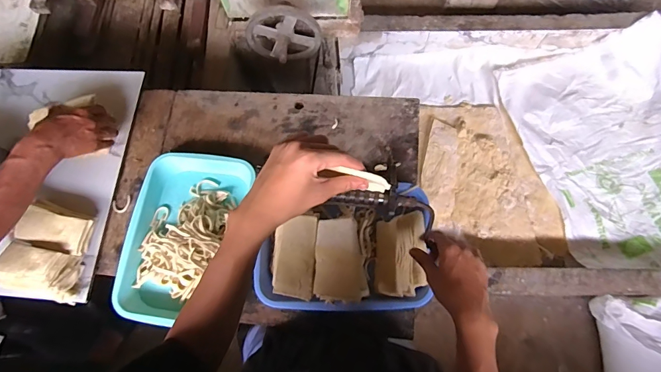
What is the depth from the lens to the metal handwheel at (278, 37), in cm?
99.4
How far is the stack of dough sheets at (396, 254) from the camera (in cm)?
65.0
